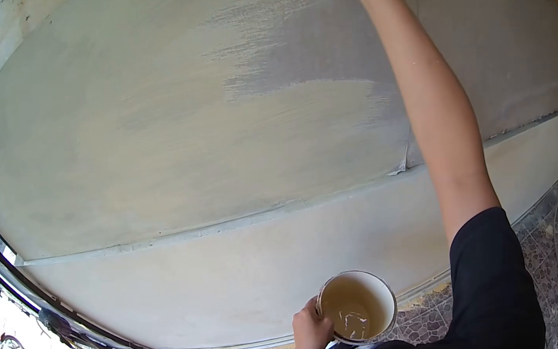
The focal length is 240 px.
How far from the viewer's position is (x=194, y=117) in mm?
400

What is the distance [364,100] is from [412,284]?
61.61 inches

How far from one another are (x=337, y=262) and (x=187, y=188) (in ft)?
1.603

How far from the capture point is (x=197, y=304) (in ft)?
2.537

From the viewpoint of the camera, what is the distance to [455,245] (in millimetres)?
207

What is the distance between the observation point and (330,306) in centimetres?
59.0

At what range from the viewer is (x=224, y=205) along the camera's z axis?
0.551m

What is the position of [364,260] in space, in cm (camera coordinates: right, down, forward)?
(29.4, 30.2, 76.2)

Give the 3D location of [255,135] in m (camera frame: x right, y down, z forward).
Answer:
(-0.045, -0.073, 0.449)

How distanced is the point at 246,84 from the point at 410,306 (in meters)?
1.607

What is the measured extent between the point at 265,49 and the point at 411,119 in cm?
24.6

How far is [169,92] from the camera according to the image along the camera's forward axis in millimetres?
357

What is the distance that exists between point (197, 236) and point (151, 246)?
0.147m

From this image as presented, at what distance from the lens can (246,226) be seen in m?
0.563

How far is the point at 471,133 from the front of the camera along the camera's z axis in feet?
0.664

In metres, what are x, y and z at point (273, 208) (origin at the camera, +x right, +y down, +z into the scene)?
(-0.014, 0.081, 0.577)

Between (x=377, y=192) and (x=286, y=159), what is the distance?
267 millimetres

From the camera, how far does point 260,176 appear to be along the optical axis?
0.514m
